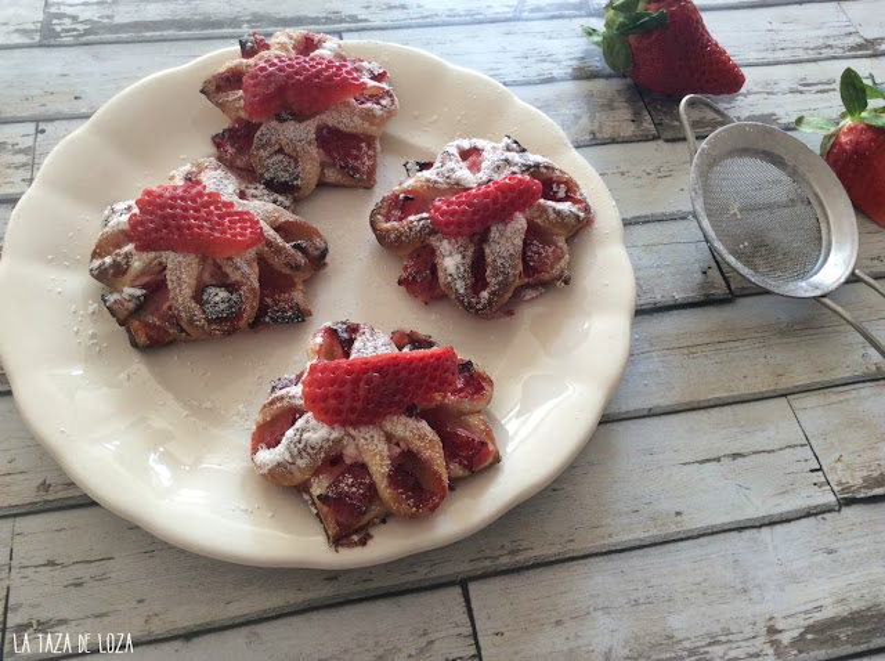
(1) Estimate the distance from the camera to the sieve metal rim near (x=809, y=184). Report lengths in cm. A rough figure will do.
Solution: ~47cm.
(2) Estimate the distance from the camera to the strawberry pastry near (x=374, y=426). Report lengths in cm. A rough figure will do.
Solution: ~38cm.
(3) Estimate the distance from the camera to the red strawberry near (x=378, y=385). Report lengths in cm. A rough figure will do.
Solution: ~38cm.
